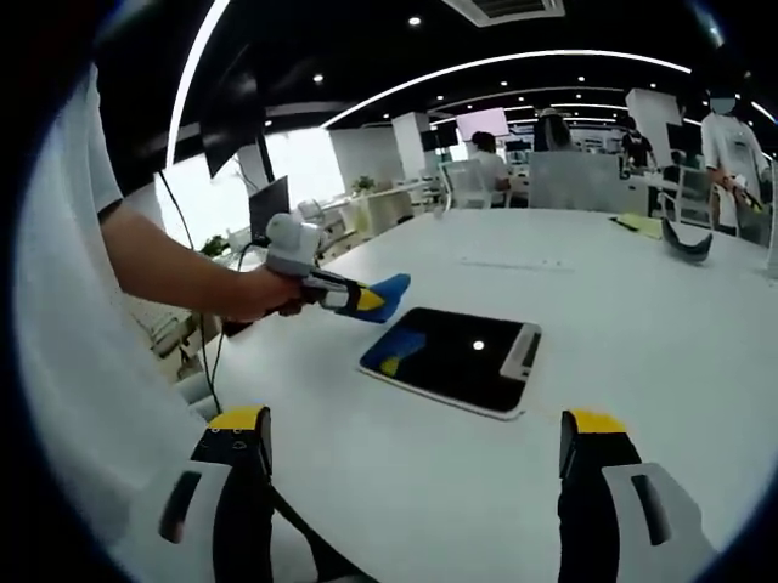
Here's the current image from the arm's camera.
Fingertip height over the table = 12.8 cm
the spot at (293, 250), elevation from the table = 18.4 cm
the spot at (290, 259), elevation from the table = 17.5 cm
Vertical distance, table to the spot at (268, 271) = 16.9 cm
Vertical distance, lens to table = 23.7 cm
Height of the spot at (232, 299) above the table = 16.4 cm
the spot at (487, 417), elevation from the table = 0.0 cm
